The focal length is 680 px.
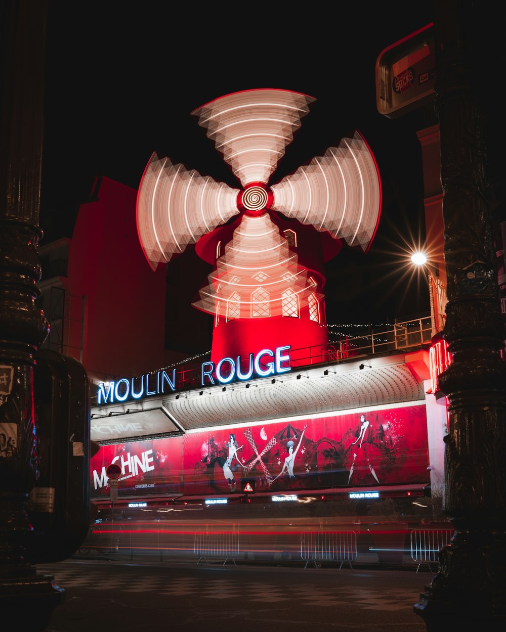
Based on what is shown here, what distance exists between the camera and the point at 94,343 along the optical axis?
27.1 metres

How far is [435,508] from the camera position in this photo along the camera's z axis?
1614 cm

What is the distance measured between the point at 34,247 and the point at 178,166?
2085cm

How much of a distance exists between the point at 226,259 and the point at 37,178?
63.9 feet

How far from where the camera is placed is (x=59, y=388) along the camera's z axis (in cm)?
298

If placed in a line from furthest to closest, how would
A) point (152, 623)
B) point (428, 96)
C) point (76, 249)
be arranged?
point (76, 249) → point (152, 623) → point (428, 96)

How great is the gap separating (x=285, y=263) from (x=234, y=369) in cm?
390

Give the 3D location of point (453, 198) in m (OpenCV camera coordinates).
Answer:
(1.15, -0.67, 3.89)

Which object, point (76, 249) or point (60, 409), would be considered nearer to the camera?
point (60, 409)

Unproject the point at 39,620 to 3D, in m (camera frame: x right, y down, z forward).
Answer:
(-0.86, 1.23, 2.74)

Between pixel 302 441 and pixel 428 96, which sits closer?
pixel 428 96

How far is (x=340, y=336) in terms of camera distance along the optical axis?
82.6 ft

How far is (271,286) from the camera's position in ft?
72.7

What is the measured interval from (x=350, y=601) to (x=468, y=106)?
571cm

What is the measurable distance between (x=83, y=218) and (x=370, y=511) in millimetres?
17625

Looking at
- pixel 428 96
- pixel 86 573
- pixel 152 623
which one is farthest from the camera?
pixel 86 573

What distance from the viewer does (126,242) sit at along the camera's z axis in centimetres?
2936

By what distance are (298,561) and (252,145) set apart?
1388 cm

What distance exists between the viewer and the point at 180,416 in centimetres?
2308

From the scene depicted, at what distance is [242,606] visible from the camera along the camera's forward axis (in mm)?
7211

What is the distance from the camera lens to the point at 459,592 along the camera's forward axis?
3266 mm

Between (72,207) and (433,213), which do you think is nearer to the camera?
(433,213)

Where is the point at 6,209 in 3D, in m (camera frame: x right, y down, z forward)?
(-1.13, -0.49, 3.12)
